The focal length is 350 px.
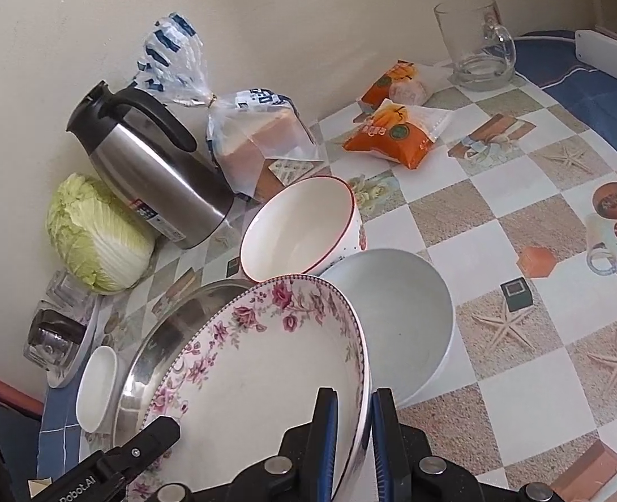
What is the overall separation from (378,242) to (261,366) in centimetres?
17.6

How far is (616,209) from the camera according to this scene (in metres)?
0.205

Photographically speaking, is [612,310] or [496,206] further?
[496,206]

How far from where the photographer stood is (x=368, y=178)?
380mm

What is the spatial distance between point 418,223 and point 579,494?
25.7cm

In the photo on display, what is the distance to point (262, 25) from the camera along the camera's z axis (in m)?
0.427

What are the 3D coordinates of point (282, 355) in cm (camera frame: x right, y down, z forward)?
(-1.5, 5.6, 18.3)

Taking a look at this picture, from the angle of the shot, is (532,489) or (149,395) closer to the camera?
(532,489)

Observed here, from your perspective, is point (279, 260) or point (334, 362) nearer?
point (334, 362)

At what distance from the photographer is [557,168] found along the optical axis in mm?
256

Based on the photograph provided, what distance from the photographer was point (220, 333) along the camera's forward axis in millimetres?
221

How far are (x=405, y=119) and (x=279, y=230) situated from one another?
17.7 cm

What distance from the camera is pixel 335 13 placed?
421mm

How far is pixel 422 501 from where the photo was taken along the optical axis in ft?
0.193

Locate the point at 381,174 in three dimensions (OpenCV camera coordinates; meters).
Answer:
(0.078, -0.086, 0.373)

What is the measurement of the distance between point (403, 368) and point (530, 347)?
91 millimetres

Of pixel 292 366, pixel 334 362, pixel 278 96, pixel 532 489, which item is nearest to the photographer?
pixel 532 489

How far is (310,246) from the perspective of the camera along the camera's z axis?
355 mm

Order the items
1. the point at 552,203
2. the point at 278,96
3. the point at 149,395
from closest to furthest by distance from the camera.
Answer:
1. the point at 552,203
2. the point at 149,395
3. the point at 278,96

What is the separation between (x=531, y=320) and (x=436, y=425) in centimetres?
9.9

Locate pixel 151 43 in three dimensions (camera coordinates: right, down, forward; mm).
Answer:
(-186, -246, 323)

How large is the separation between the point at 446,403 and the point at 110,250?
0.501m

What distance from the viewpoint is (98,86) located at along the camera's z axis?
34.9 centimetres
